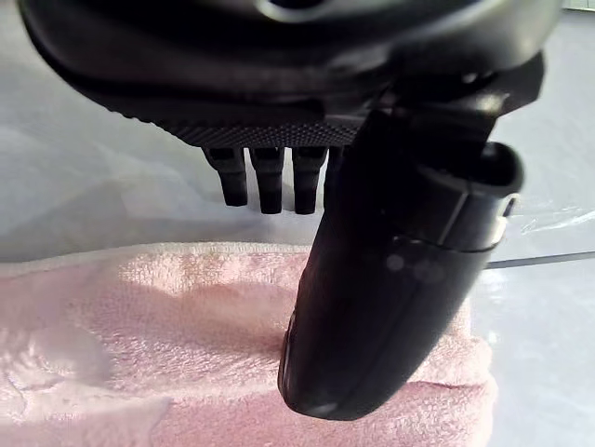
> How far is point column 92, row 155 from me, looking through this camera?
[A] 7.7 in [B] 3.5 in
[A] 7.7 in
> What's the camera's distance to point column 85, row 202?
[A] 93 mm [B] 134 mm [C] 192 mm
[C] 192 mm
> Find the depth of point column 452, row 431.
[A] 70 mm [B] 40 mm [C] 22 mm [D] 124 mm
[D] 124 mm
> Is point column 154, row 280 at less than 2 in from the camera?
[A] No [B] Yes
[A] No
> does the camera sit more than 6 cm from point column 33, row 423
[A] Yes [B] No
[A] Yes
